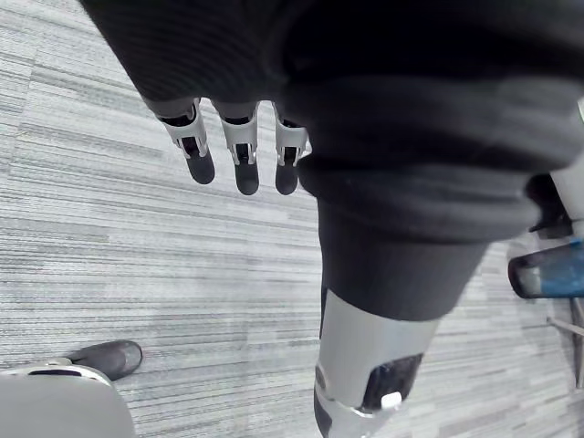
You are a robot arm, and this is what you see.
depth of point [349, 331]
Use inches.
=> 2.5
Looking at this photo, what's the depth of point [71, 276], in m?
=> 0.484
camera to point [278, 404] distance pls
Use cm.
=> 59.5
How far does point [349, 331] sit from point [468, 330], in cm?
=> 109.0
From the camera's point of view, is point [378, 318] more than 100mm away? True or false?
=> False
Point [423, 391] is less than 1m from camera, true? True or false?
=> True
